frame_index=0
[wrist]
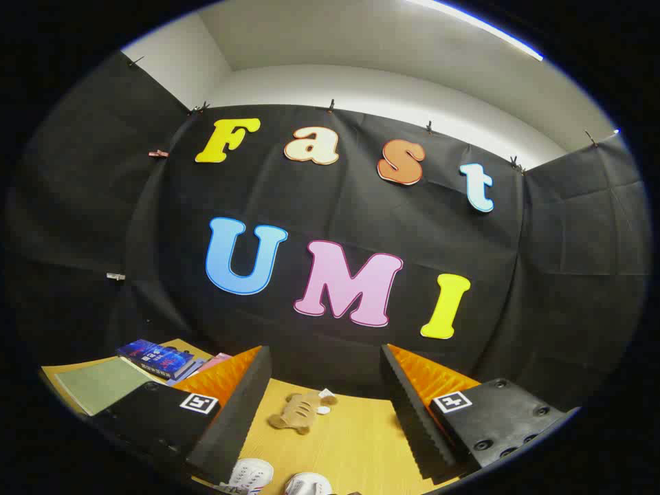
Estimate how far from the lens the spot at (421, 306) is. Around 30.9 inches.
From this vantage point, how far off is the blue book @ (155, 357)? About 18.9 inches from the camera.
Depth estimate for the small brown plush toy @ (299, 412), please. 17.2 inches from the camera.
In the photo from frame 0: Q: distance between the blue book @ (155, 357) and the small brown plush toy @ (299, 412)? approx 19.7 inches
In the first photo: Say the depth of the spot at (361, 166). About 34.1 inches from the camera.
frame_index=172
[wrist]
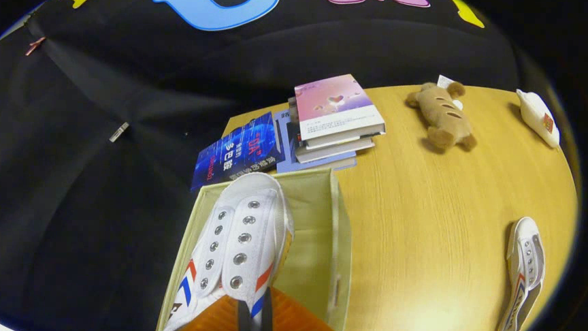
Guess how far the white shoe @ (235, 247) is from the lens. Its depth is about 5.2 inches.
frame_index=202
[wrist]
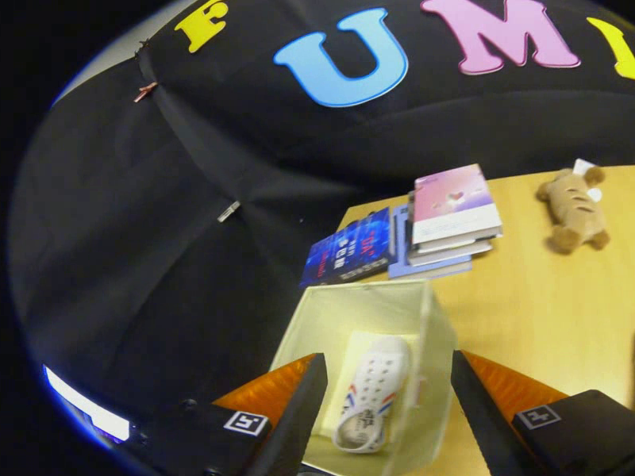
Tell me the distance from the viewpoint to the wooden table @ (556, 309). 10.2 inches.
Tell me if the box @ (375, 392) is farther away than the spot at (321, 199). no
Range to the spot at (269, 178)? It's roughly 36.2 inches from the lens.
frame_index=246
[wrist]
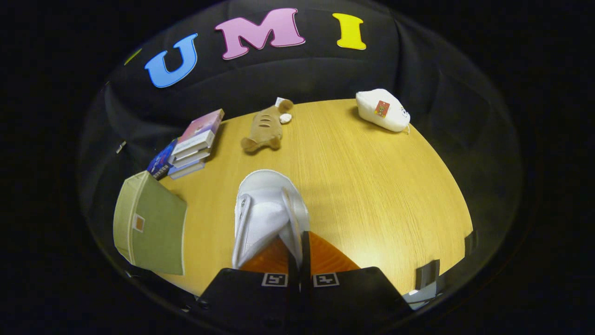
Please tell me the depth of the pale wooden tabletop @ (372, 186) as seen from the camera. It's roughly 12.4 inches from the lens.
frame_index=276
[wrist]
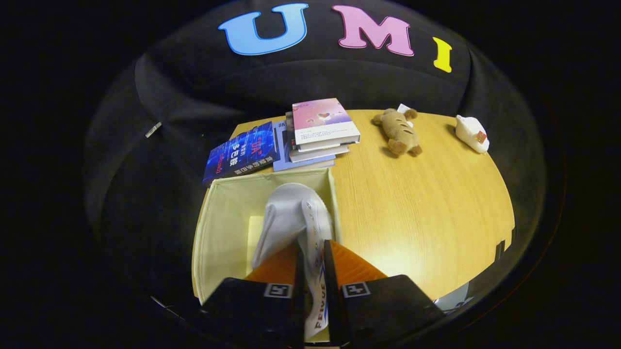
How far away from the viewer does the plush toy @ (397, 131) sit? Close to 16.5 inches.
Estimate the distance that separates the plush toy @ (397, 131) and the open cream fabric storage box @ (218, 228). About 21.0 inches.
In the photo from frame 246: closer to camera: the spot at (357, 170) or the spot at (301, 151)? Should be the spot at (357, 170).
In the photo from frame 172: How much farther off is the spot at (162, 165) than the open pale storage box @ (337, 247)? Just about 25.0 inches.
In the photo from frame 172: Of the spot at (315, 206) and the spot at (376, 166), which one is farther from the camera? The spot at (376, 166), I'd say.
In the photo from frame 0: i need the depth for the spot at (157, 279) About 33.2 inches.
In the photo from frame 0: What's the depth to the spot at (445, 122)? Approximately 36.0 inches.
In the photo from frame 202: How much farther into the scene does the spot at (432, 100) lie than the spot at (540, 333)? Roughly 10.4 inches farther from the camera.
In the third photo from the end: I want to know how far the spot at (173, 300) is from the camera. It's about 29.8 inches away.
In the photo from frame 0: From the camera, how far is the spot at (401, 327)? Depth: 30.5 inches.
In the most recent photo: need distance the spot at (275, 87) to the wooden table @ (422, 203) About 27.0 inches, straight-line.
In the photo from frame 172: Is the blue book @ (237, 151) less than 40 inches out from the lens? yes
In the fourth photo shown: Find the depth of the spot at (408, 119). I'd say 14.3 inches.
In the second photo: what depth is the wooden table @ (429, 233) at Approximately 12.2 inches.
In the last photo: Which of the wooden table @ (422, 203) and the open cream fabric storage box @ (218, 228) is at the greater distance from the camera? The farther one is the wooden table.
